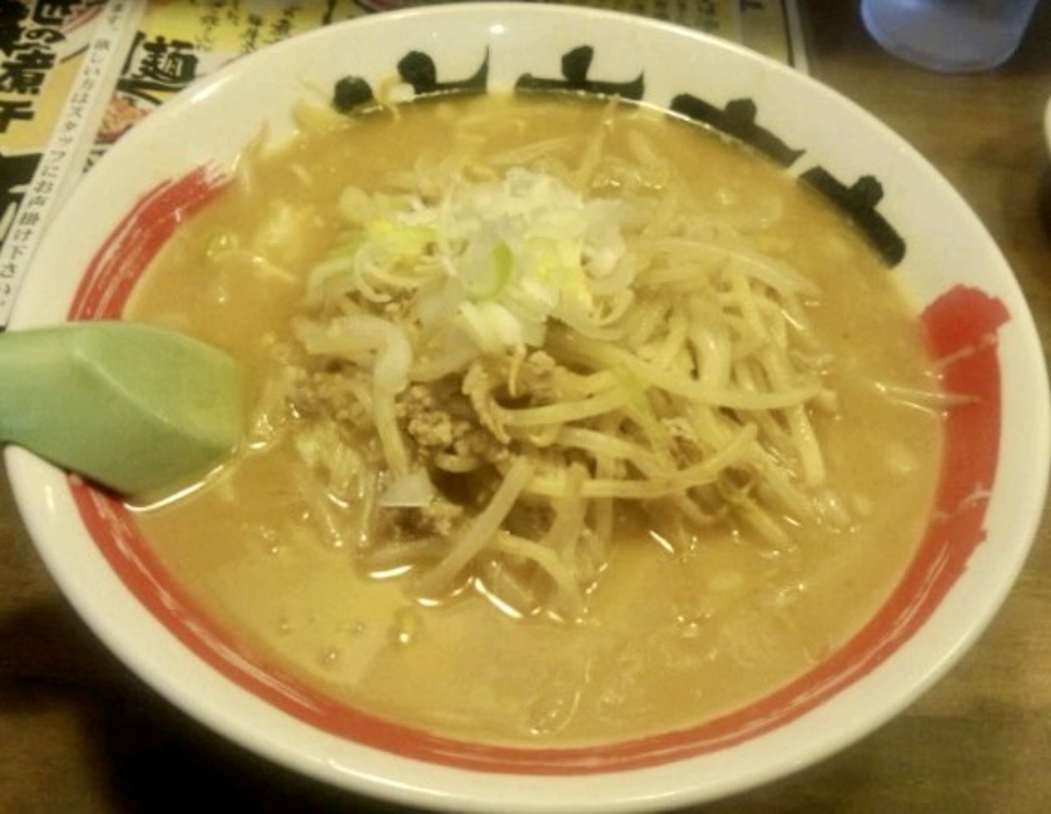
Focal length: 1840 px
Let me know the depth of the miso broth.
A. 37.3 cm B. 20.2 cm C. 5.9 cm D. 10.9 cm
-> A
Tell me the width of the miso broth in the real world.
A. 48.4 cm B. 16.8 cm C. 9.9 cm D. 28.5 cm
-> B
